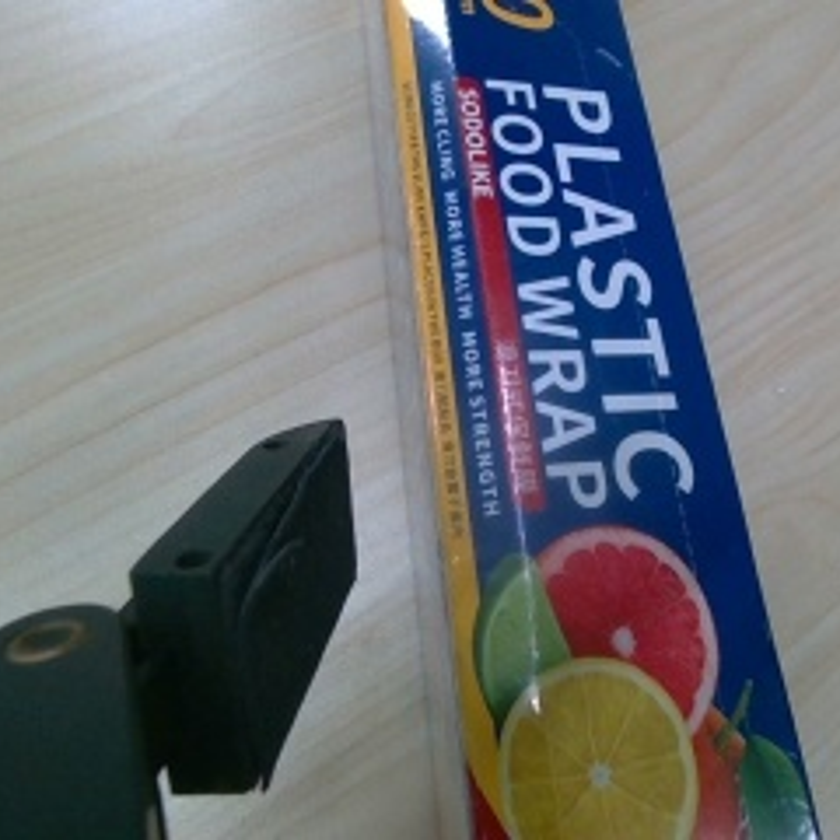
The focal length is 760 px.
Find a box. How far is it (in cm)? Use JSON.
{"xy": [621, 733], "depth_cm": 10.6}
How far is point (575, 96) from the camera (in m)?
0.143
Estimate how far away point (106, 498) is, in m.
0.155
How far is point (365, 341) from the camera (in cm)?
17.8
